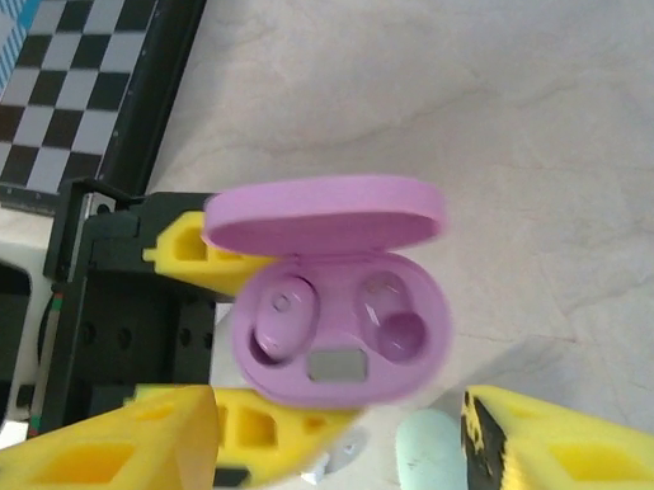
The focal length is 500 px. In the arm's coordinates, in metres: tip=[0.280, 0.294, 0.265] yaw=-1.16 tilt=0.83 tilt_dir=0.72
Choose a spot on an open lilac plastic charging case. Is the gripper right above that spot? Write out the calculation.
Open lilac plastic charging case: pixel (337, 324)
Going straight down, the gripper lands at: (380, 406)
Error right in the image ≈ -0.011 m
Error up in the image ≈ 0.020 m
Image right, in the arm's axes = (cos(yaw), sin(yaw)) = (cos(-1.16), sin(-1.16)) = (0.399, -0.917)
Image up, in the arm's axes = (-sin(yaw), cos(yaw)) = (0.917, 0.399)
Move = error right × image right + error up × image up = -0.011 × (0.399, -0.917) + 0.020 × (0.917, 0.399) = (0.014, 0.018) m
New position = tip + move = (0.280, 0.294) + (0.014, 0.018) = (0.294, 0.312) m
Length of the move = √(0.014² + 0.018²) = 0.023 m
Lined up (within 0.02 m)? 0.023 ≥ 0.02, so no
